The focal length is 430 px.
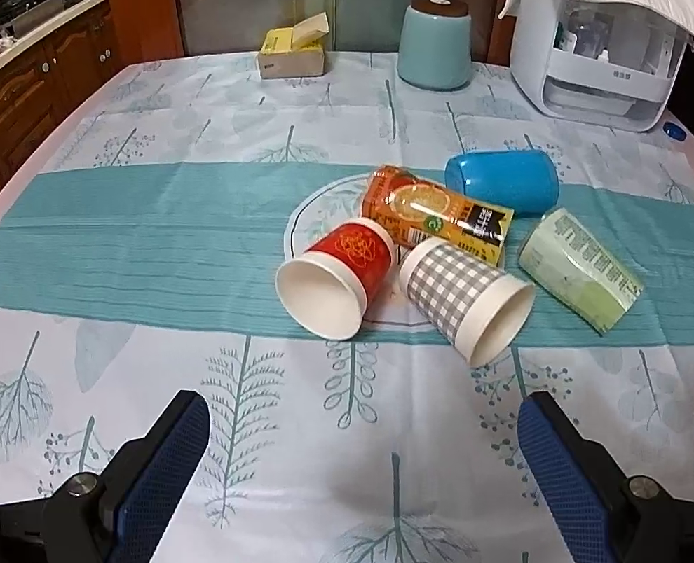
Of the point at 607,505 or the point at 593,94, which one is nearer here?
the point at 607,505

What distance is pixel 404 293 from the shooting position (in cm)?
33.0

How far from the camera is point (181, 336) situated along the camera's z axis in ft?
1.059

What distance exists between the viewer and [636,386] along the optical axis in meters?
0.290

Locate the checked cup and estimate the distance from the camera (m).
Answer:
(463, 297), 0.278 m

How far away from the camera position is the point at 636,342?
1.043 feet

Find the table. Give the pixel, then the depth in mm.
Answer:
(221, 507), 240 mm

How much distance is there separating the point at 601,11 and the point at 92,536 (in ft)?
2.193

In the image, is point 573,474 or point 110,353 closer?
point 573,474

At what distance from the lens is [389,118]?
1.757 feet

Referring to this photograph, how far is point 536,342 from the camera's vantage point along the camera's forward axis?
1.053 ft

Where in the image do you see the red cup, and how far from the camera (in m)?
(341, 272), 0.284 m

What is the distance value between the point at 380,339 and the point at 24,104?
1555mm

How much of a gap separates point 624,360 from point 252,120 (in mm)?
509

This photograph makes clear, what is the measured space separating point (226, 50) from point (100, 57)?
127.1 centimetres

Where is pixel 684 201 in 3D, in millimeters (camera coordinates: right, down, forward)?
(464, -112, 454)

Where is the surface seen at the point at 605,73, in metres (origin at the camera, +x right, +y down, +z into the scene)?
(0.362, -0.295, 0.478)

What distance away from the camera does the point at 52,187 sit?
0.455 m

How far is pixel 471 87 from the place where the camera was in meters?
0.616
